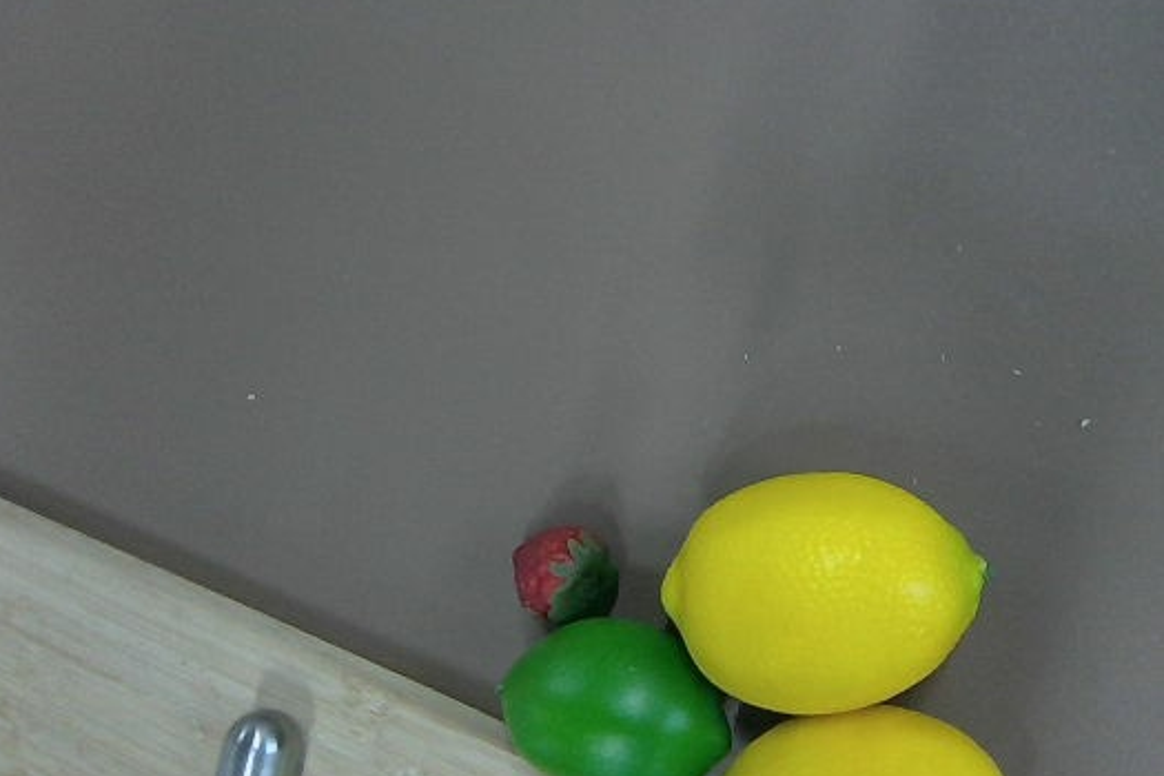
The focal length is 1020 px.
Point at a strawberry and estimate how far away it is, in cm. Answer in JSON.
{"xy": [564, 570], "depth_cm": 32.4}
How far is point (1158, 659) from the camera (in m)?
0.305
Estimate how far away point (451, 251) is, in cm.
36.9
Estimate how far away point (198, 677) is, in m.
0.373
